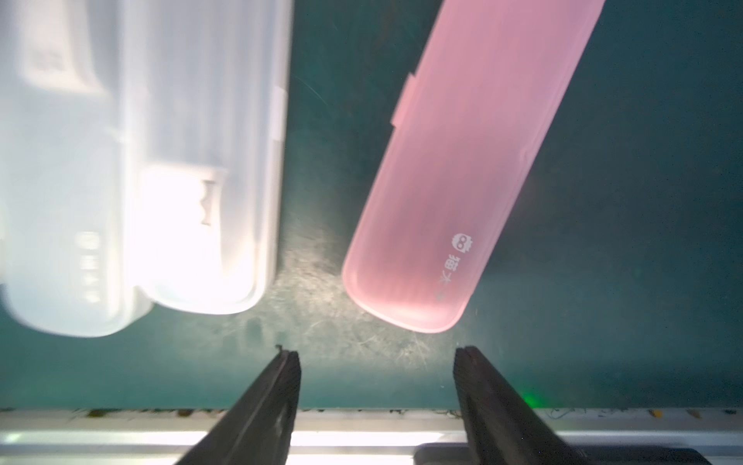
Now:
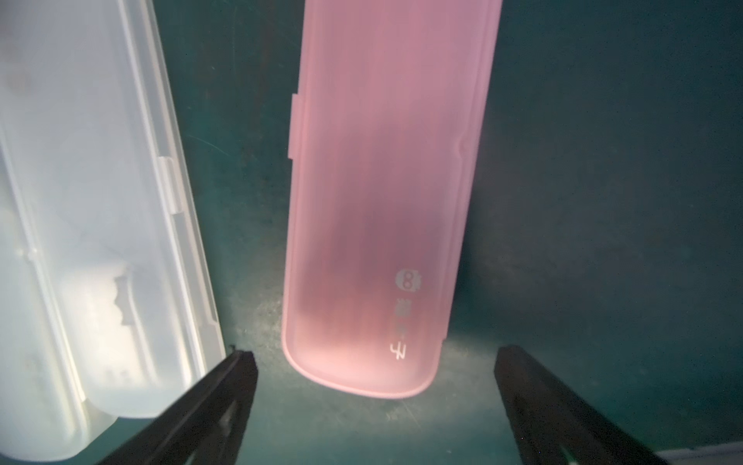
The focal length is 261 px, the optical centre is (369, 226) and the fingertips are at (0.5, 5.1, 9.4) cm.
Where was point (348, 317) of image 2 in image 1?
[406, 263]
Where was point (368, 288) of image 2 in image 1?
[428, 243]
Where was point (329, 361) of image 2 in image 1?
[382, 295]
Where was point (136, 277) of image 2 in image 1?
[226, 185]
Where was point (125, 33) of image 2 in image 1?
out of view
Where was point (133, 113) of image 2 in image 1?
[263, 42]
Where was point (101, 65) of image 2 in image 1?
out of view
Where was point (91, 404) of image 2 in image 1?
[141, 289]
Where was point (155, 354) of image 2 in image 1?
[225, 257]
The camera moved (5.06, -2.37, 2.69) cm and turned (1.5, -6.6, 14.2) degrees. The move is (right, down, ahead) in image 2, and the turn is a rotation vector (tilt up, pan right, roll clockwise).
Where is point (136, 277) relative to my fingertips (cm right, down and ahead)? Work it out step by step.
In image 1: (226, 185)
Lens distortion: small
Corrected for the turn = (226, 185) rotated by (-1.5, 6.6, -14.2) degrees = (258, 225)
Parallax in x = 258 - 136 = 122 px
Pixels from centre = 258 - 369 = -111 px
Depth = (focal length · move right - pixels from centre · move ahead) / parallax = (261 · 5.06 - (-111) · 2.69) / 122 = (1320.66 - (-298.59)) / 122 = 1619.25 / 122 = 13.3 cm
Right of the camera = (x - centre x) · depth / focal length = (136 - 369) · 13.3 / 261 = -11.9 cm
Down from the camera = (y - centre y) · depth / focal length = (277 - 226) · 13.3 / 261 = 2.6 cm
Offset = (right, down, depth) - fingertips = (-11.9, 2.6, 13.3) - (0.5, 5.1, 9.4) = (-12.4, -2.5, 3.9) cm
Between the fingers? no
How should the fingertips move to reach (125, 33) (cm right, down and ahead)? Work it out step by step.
In image 1: out of view, so can't triangulate
Estimated depth ≈ 12.2 cm
Right of the camera ≈ -11.5 cm
Down from the camera ≈ -8.4 cm
Offset = (right, down, depth) - fingertips = (-11.5, -8.4, 12.2) - (0.5, 5.1, 9.4) = (-12.0, -13.5, 2.8) cm
Between the fingers? no
